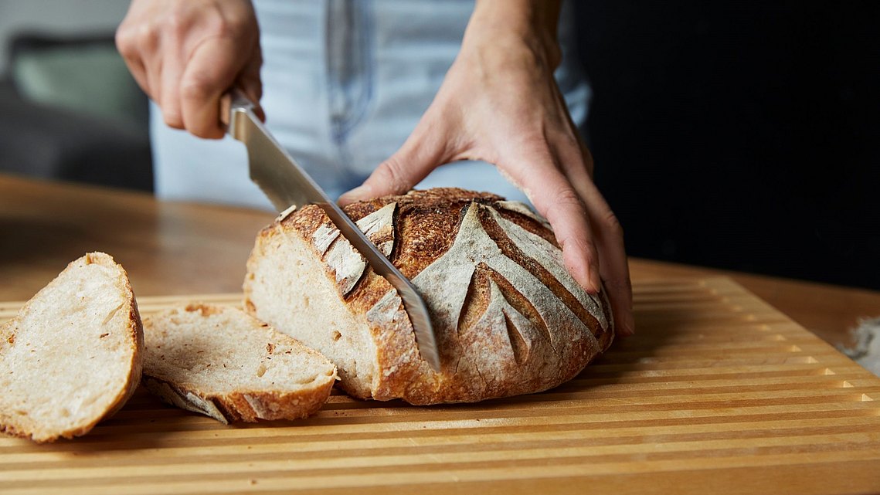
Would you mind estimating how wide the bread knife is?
Something like 0.031 m.

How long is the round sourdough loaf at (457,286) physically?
It measures roughly 0.197 m.

